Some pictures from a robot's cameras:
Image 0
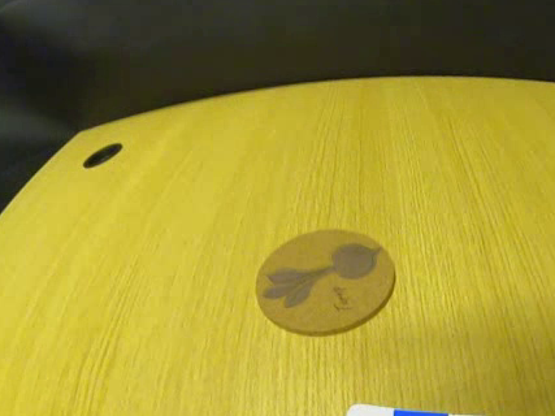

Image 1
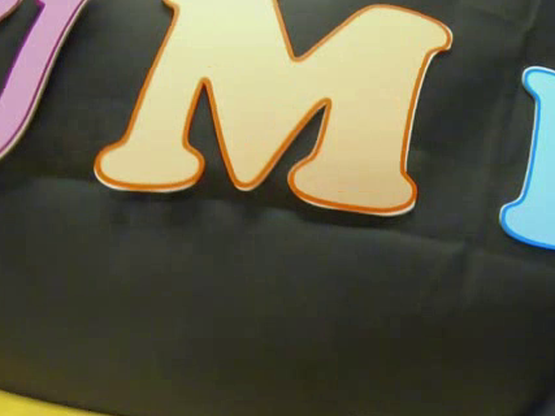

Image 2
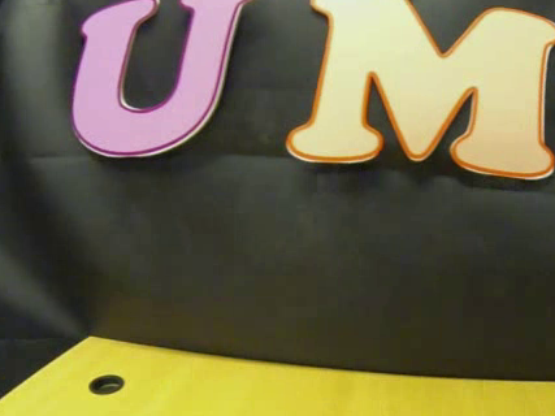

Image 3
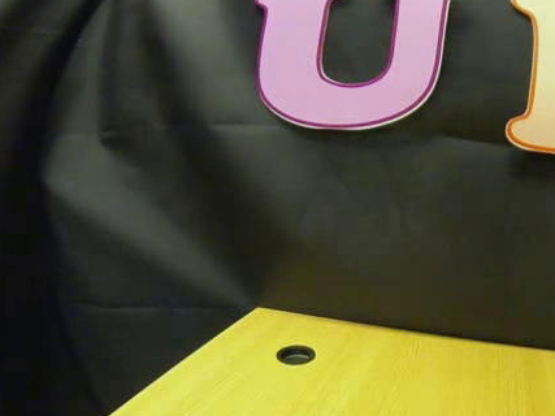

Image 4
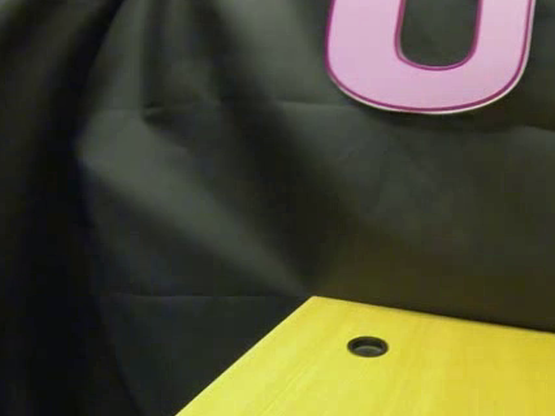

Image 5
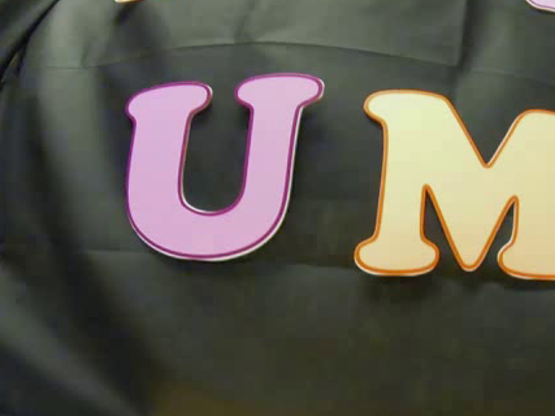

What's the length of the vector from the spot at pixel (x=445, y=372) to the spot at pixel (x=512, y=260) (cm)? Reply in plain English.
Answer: Measured point to point, the spot at pixel (x=445, y=372) and the spot at pixel (x=512, y=260) are 21.4 cm apart.
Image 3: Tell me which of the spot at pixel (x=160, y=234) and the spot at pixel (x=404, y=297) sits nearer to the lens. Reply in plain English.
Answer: Of the spot at pixel (x=160, y=234) and the spot at pixel (x=404, y=297), nearest the camera position is the spot at pixel (x=404, y=297).
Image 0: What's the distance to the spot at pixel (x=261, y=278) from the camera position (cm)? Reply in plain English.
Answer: The depth of the spot at pixel (x=261, y=278) is 22.9 cm.
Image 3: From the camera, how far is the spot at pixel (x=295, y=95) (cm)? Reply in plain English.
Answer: The depth of the spot at pixel (x=295, y=95) is 58.0 cm.
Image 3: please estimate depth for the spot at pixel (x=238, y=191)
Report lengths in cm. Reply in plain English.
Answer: The distance from the camera to the spot at pixel (x=238, y=191) comes out to 62.9 cm.
